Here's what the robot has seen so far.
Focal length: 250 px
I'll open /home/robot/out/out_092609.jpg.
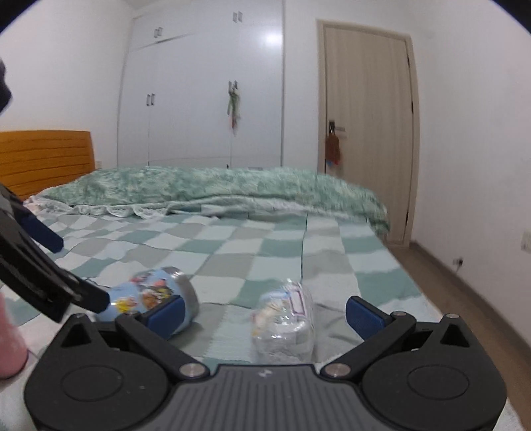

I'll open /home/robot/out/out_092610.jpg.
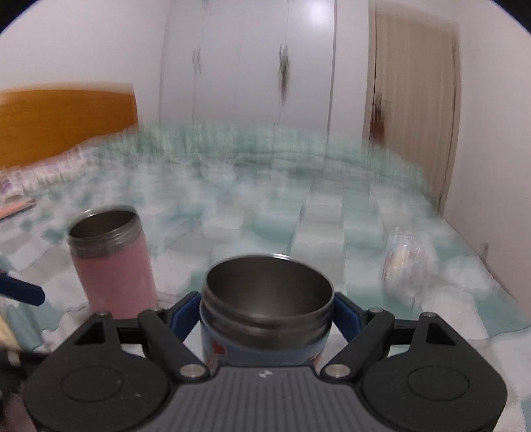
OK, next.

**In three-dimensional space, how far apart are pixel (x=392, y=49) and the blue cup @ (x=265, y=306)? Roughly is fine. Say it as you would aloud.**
two hundred thirty-nine centimetres

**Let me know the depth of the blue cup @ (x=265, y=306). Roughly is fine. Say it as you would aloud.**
fourteen centimetres

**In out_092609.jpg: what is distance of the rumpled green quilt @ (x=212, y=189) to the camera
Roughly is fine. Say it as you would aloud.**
ninety centimetres

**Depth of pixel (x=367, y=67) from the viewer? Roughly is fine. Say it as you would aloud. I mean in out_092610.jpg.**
one hundred sixty centimetres

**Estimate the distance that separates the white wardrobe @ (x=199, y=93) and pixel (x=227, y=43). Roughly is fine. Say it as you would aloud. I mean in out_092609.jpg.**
fifty-six centimetres

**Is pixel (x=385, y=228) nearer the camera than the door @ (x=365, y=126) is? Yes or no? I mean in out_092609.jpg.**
yes

